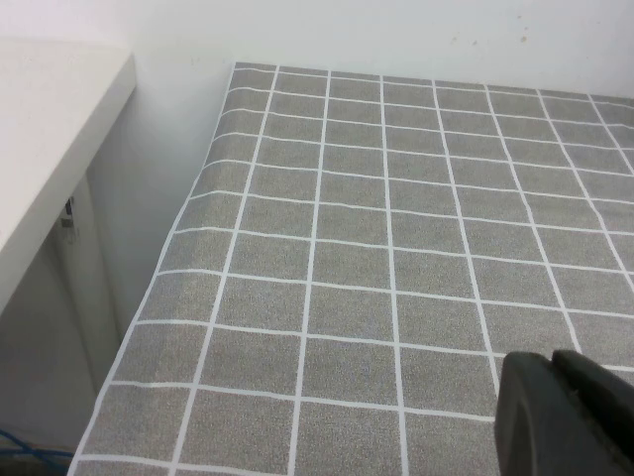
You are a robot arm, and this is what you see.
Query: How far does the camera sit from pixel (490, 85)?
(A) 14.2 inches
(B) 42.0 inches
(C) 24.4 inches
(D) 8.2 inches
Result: (C) 24.4 inches
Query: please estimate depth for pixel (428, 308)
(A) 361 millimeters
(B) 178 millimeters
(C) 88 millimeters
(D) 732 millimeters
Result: (A) 361 millimeters
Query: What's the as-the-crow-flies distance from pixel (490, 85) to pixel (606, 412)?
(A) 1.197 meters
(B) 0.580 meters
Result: (B) 0.580 meters
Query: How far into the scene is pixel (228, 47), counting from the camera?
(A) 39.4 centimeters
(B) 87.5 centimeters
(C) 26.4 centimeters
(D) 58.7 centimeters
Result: (D) 58.7 centimeters
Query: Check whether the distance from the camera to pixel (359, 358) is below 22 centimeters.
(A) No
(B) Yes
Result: (A) No
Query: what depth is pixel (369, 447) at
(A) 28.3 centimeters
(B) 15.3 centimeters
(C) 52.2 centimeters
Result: (A) 28.3 centimeters
